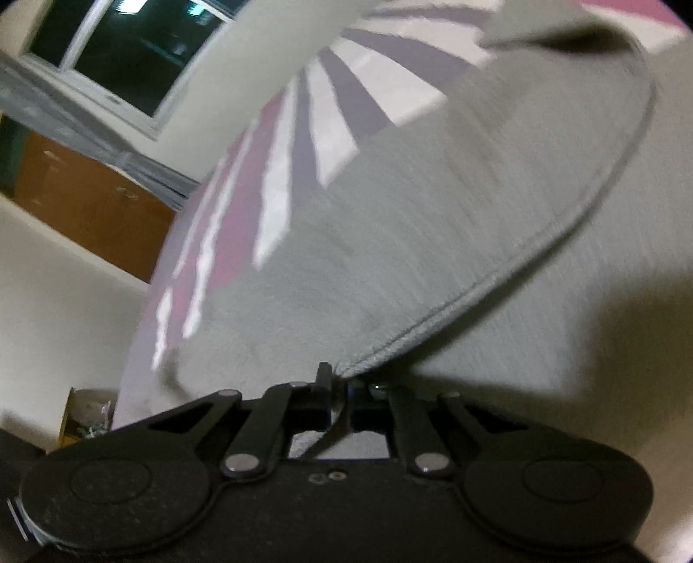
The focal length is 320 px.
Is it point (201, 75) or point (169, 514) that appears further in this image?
point (201, 75)

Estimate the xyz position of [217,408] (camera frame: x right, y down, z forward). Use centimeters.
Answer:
(-3.3, 3.0, 7.9)

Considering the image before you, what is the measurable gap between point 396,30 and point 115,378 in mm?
2438

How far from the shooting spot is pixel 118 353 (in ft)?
6.33

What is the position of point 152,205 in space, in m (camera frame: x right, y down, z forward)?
(-1.325, -0.672, 1.918)

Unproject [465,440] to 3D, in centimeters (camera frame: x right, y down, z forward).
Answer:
(3.0, 3.4, 6.6)

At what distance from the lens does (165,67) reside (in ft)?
4.42

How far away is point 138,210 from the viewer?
6.273ft

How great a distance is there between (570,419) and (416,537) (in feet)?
0.34

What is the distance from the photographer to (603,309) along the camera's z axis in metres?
0.10

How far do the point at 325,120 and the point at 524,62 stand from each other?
0.33 metres

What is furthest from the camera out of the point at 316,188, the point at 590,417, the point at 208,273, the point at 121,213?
the point at 121,213

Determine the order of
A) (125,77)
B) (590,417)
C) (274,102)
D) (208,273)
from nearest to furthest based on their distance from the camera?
(590,417) < (208,273) < (274,102) < (125,77)

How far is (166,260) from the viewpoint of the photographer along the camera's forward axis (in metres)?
0.97

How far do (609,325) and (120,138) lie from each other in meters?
2.31

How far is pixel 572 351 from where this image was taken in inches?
4.33

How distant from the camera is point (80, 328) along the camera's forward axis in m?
1.75

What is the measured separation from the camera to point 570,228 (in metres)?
0.13

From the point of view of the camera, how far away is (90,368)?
1684 mm

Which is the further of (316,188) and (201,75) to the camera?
(201,75)

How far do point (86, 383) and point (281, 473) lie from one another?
92.60 inches

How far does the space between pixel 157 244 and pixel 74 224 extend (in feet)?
2.53

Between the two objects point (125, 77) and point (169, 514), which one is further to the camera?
point (125, 77)
